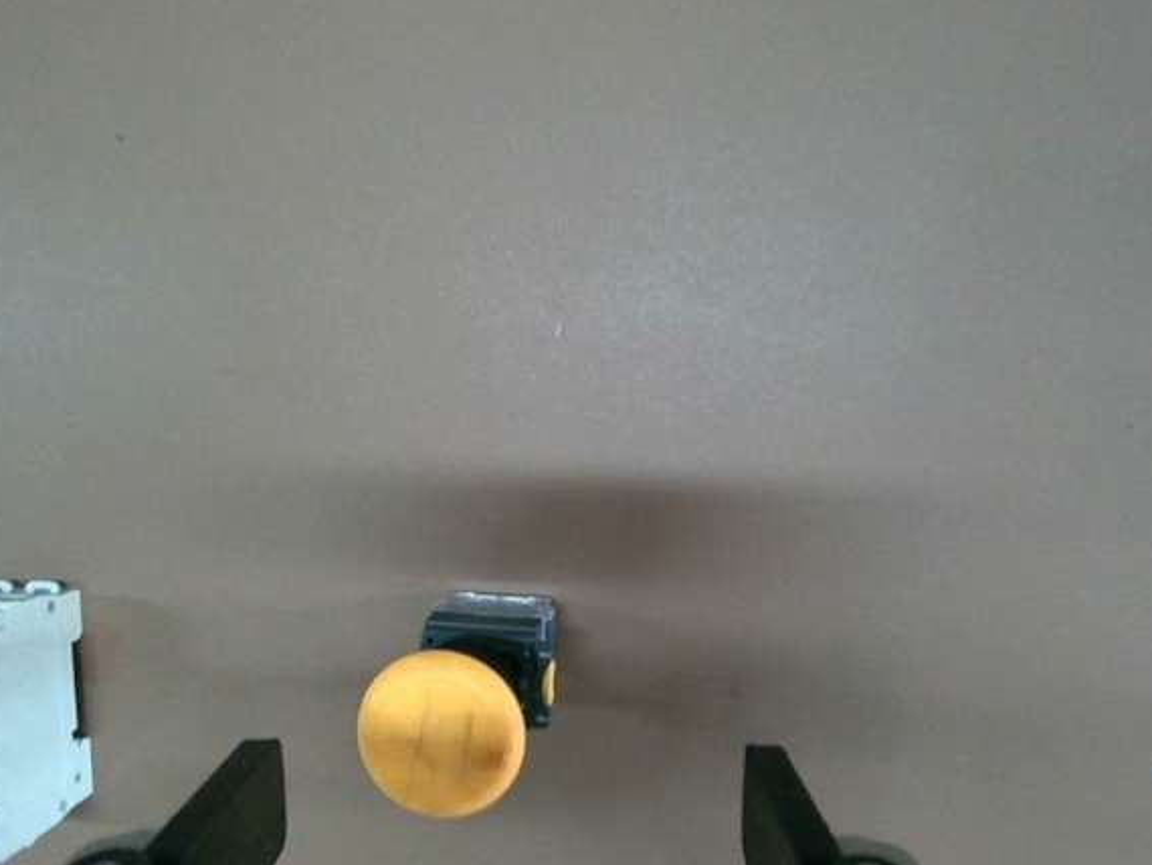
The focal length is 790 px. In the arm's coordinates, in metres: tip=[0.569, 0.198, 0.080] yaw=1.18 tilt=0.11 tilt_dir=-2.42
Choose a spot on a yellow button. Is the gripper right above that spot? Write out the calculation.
Yellow button: pixel (439, 720)
Going straight down, the gripper lands at: (531, 739)
Offset right in the picture ≈ -0.019 m
Offset up in the picture ≈ 0.005 m
Picture right, in the arm's axes = (cos(yaw), sin(yaw)) = (cos(1.18), sin(1.18)) = (0.381, 0.925)
Picture up, in the arm's axes = (-sin(yaw), cos(yaw)) = (-0.925, 0.381)
Move = offset right × picture right + offset up × picture up = -0.019 × (0.381, 0.925) + 0.005 × (-0.925, 0.381) = (-0.012, -0.016) m
New position = tip + move = (0.569, 0.198) + (-0.012, -0.016) = (0.557, 0.182) m
Length of the move = √((-0.012)² + (-0.016)²) = 0.02000 m
Lined up (within 0.02 m)? 0.02000 ≥ 0.02, so no
